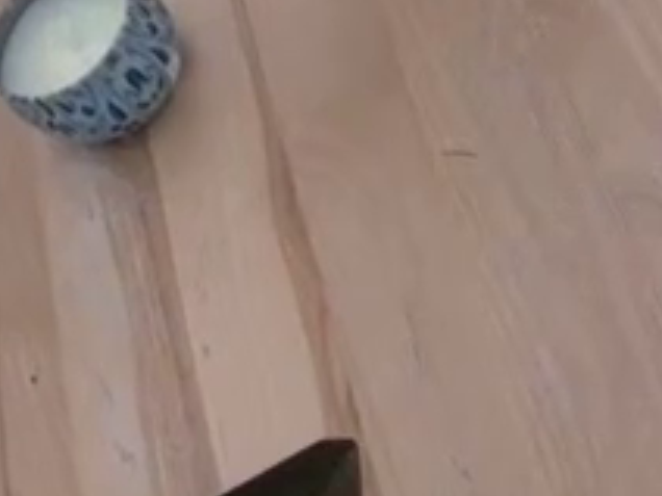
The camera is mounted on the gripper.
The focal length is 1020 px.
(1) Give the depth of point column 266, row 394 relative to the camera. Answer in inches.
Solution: 12.4 inches
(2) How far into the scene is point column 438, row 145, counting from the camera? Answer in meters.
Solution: 0.325 meters
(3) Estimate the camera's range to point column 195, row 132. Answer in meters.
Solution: 0.373 meters
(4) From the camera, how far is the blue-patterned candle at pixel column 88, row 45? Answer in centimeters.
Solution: 36.3 centimeters
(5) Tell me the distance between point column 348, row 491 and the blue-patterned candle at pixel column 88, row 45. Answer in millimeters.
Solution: 288 millimeters
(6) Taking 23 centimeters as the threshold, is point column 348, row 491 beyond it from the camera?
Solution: no
